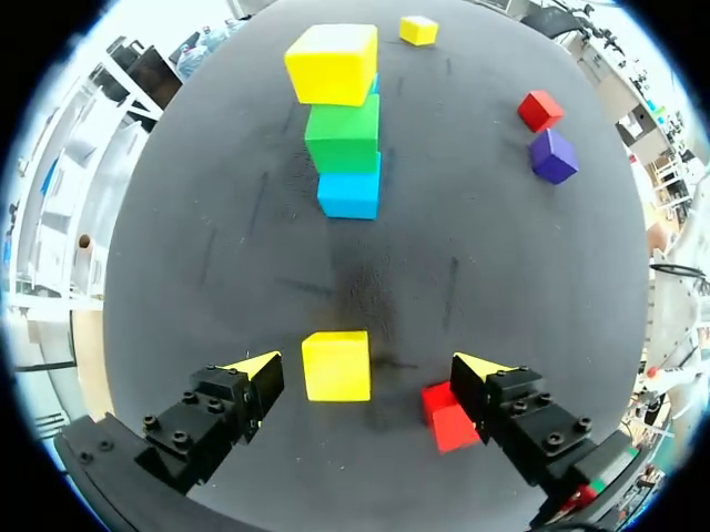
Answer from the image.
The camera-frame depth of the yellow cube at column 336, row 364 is ninety-four millimetres.
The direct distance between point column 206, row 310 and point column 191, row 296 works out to nineteen millimetres.
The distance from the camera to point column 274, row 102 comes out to one hundred fifty-two millimetres.
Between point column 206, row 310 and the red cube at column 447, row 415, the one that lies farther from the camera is point column 206, row 310.
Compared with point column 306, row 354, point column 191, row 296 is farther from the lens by thirty-eight millimetres.
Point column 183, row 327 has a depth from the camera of one hundred thirty millimetres.
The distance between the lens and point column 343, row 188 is one hundred nine millimetres.
